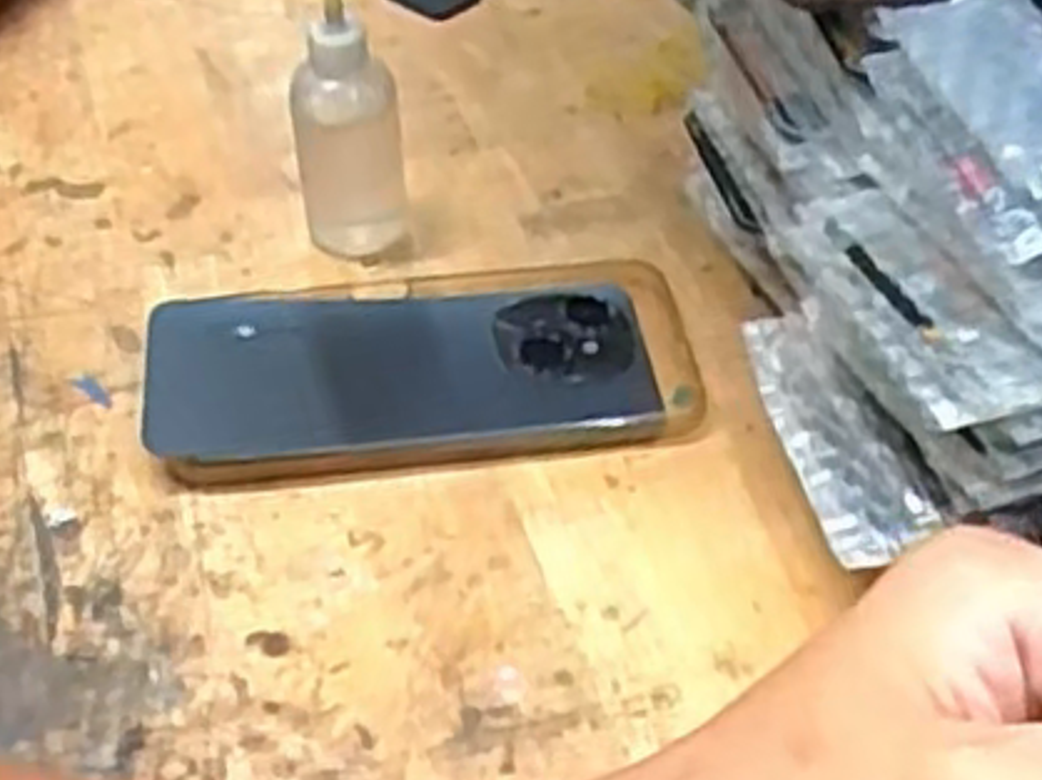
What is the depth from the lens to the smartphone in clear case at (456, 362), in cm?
49.9
